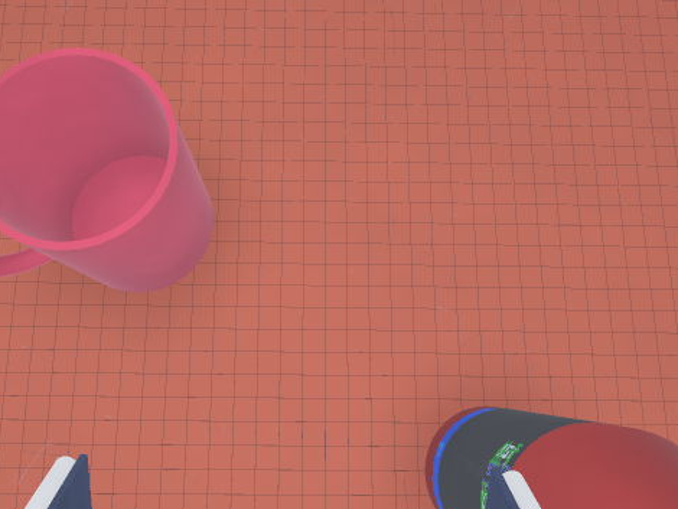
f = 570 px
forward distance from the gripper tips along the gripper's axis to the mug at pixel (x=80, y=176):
203 millimetres
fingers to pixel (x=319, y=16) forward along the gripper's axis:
267 millimetres
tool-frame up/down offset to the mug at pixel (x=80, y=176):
up: 31 millimetres
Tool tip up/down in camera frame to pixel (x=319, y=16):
up
